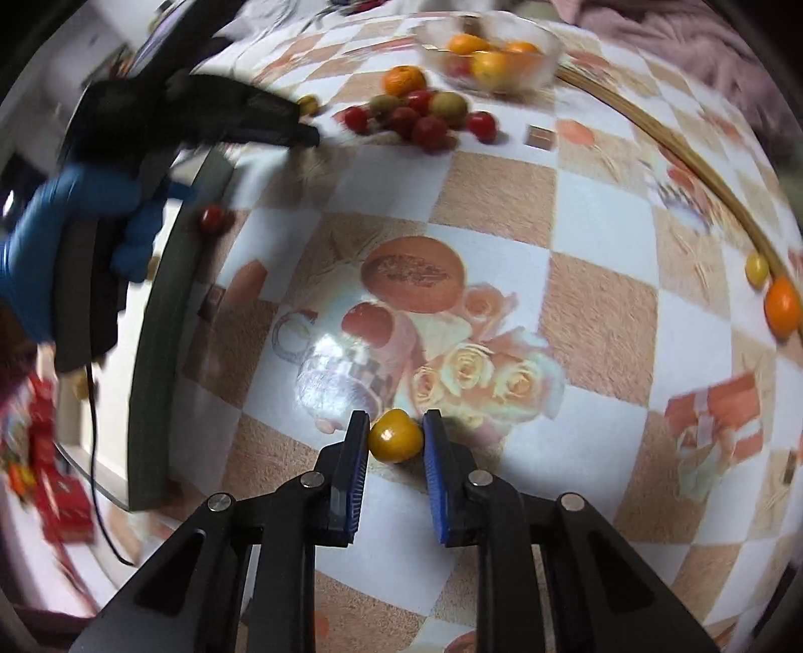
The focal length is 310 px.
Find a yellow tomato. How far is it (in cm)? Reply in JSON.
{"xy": [394, 438], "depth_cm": 11.0}
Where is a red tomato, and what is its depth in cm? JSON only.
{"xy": [481, 123], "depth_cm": 15.1}
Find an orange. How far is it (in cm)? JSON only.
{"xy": [400, 80], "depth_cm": 16.7}
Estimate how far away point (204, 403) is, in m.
0.16
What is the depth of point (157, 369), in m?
0.16
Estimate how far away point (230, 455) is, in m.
0.15
